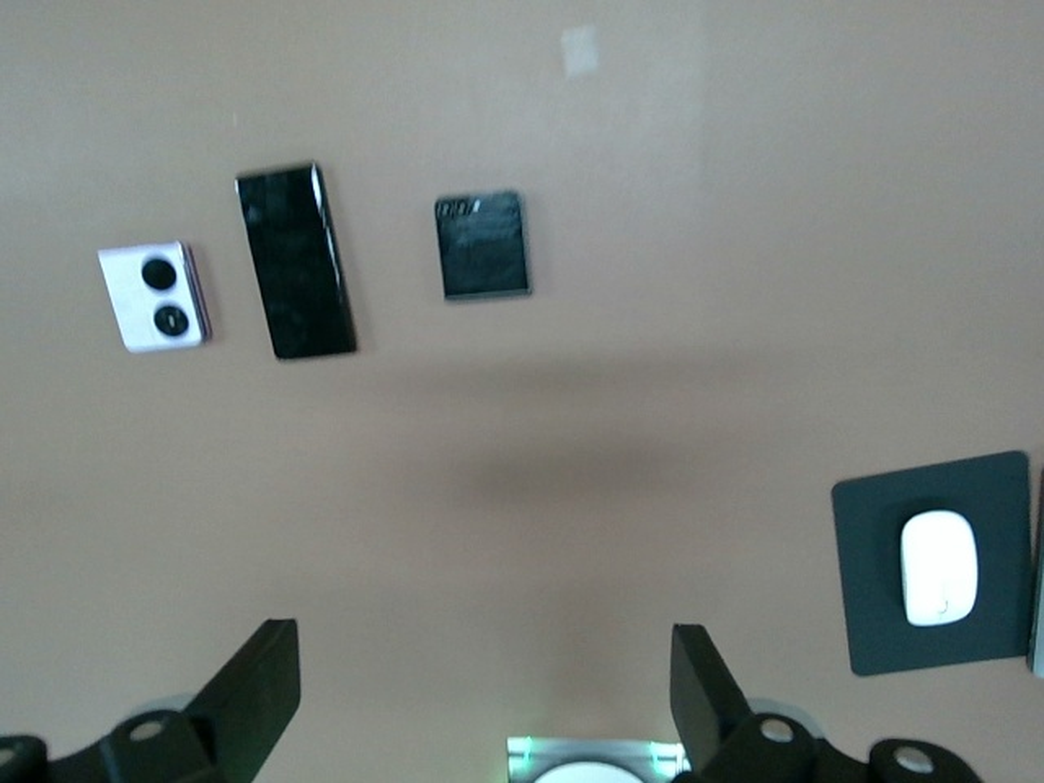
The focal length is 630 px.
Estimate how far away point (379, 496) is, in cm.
59.0
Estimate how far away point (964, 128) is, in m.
0.46
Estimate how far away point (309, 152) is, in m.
0.51
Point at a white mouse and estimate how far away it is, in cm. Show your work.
Position in the image: (938, 566)
Endpoints: (901, 568), (977, 568)
Apparent span = 977 - 901 = 76 px
Actual span ≈ 6.1 cm
Distance from the camera = focal length × actual span / apparent span = 630 × 6.1 / 76 = 50.6 cm
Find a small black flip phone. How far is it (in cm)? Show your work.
Position in the image: (483, 247)
Endpoints: (477, 194), (486, 297)
Apparent span = √((486 - 477)² + (297 - 194)²) = 103 px
Actual span ≈ 8.1 cm
Distance from the camera = focal length × actual span / apparent span = 630 × 8.1 / 103 = 49.5 cm
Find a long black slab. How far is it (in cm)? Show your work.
Position in the image: (296, 261)
Endpoints: (276, 170), (317, 356)
Apparent span = √((317 - 276)² + (356 - 170)²) = 190 px
Actual span ≈ 15.4 cm
Distance from the camera = focal length × actual span / apparent span = 630 × 15.4 / 190 = 51.1 cm
